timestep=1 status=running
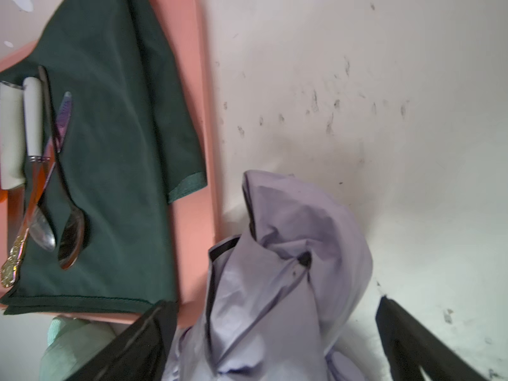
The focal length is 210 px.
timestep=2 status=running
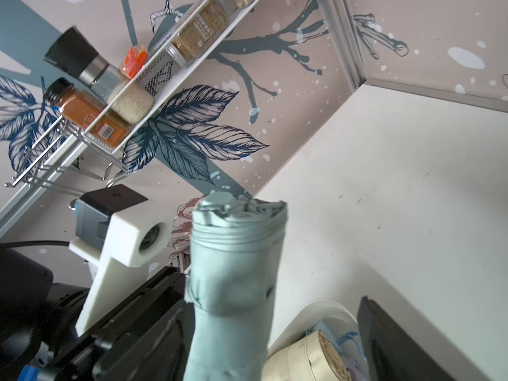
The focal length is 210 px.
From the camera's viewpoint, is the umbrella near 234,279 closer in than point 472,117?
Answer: Yep.
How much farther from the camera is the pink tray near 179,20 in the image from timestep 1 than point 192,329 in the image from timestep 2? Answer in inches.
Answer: 3.0 inches.
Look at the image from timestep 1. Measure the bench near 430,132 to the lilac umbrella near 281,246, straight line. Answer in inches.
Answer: 4.4 inches.
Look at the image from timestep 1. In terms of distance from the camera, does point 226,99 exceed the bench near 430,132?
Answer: Yep.
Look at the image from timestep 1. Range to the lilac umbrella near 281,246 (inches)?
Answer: 3.8 inches.
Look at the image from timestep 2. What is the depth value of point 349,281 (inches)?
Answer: 13.3 inches.
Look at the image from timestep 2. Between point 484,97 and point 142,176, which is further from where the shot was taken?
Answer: Point 142,176.
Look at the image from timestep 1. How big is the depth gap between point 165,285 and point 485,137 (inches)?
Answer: 2.8 inches.
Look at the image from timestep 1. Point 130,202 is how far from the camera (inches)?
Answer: 7.7 inches.
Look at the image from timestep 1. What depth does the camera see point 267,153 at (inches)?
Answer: 6.2 inches.
